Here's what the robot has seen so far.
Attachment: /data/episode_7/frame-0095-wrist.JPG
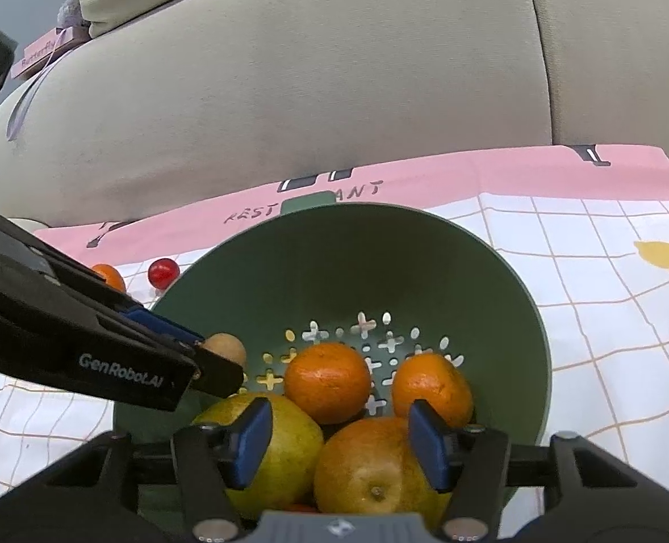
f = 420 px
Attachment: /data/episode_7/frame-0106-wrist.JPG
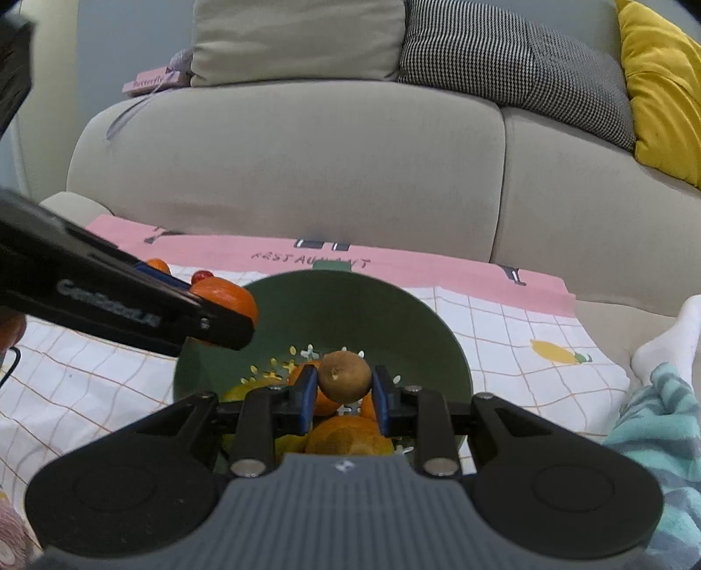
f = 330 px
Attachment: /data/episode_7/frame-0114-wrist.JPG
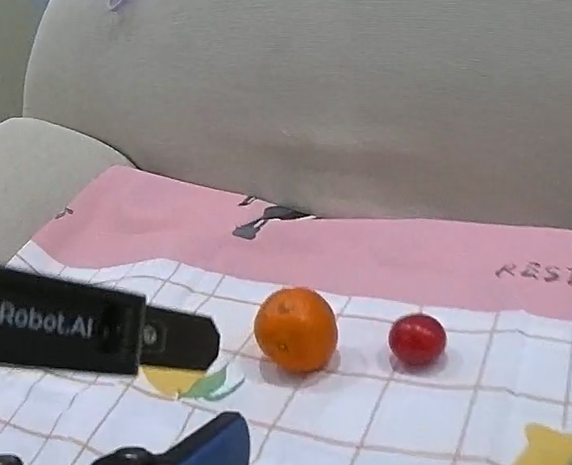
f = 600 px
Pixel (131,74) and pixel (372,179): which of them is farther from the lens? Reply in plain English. Pixel (131,74) is the farther one.
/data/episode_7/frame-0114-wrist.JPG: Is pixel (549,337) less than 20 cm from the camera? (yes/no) no
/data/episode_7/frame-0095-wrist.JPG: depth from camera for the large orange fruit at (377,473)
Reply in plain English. Roughly 14.1 cm from the viewpoint.
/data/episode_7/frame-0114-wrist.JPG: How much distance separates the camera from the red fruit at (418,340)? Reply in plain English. About 31.5 cm from the camera.
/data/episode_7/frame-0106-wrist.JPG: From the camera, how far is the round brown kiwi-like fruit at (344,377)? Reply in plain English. That's 13.0 cm.
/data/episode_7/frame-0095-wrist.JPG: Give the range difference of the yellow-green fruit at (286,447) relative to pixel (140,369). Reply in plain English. It's 5.8 cm deeper.
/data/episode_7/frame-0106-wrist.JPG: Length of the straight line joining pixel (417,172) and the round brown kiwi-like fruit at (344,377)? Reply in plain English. Roughly 41.7 cm.
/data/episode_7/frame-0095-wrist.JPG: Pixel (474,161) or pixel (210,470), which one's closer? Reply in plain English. Pixel (210,470) is closer.
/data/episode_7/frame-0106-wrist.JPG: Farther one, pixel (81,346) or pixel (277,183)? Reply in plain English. Probably pixel (277,183).
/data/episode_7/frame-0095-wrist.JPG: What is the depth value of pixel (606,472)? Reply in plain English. Looks like 6.6 cm.
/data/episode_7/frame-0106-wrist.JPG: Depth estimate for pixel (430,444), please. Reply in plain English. Close to 6.5 cm.
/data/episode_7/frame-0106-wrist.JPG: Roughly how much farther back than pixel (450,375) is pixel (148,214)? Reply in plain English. About 32.9 cm further away.
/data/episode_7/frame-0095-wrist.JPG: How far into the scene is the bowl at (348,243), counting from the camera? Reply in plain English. Its depth is about 24.5 cm.
